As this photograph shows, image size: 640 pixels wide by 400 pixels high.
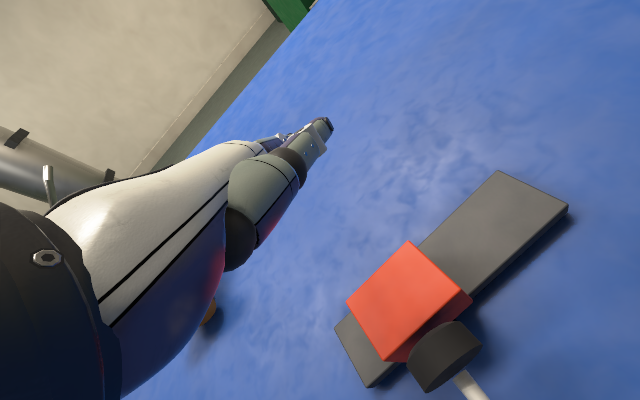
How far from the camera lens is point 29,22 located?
3076 mm

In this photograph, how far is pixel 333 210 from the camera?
42.1cm

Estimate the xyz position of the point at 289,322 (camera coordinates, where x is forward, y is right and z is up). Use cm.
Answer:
(37.4, -4.4, -17.6)

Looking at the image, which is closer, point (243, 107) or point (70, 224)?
point (70, 224)

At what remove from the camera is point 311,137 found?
13.8cm

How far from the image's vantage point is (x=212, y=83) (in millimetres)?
4213

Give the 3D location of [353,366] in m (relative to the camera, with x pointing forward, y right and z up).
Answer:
(0.296, 0.038, -0.190)

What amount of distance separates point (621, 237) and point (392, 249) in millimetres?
199

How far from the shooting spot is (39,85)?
11.117 feet

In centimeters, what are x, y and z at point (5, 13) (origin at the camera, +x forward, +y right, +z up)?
(296.4, -358.1, 212.3)

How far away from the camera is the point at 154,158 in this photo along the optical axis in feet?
14.51

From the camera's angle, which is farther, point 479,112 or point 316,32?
point 316,32

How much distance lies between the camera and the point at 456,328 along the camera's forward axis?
0.18 m

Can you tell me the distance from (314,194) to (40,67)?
4.84 m

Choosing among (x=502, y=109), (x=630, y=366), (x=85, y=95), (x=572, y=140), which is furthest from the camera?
(x=85, y=95)

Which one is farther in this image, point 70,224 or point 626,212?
point 626,212

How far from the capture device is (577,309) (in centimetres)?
21.4

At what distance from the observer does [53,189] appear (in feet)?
7.92

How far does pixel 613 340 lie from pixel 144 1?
489.7cm

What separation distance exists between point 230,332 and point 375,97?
48.6 centimetres

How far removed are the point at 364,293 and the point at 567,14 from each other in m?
0.44

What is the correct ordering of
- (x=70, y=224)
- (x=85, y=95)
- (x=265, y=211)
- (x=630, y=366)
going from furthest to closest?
(x=85, y=95) > (x=630, y=366) > (x=265, y=211) > (x=70, y=224)

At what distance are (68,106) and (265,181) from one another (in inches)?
201.63
